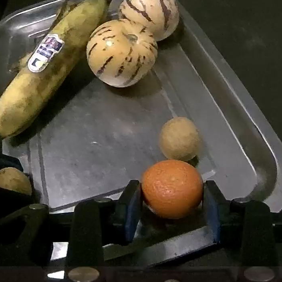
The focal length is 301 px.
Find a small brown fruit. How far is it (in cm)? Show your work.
Pixel: (180, 139)
Edges: (160, 133), (203, 145)
Size in the image = sqrt((203 - 160)^2 + (145 - 133)^2) = 45 px
True size: about 2.7 cm
Distance = focal length * true size / size in the image = 301 * 2.7 / 45 = 18.1 cm
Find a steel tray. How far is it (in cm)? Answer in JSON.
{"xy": [253, 132], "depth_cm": 19.0}
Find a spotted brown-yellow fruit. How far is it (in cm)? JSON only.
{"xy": [11, 181], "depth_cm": 15.6}
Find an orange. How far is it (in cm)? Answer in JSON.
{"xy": [172, 189], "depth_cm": 13.3}
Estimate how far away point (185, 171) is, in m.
0.14
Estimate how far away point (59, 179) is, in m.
0.18
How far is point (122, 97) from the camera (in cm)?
22.6
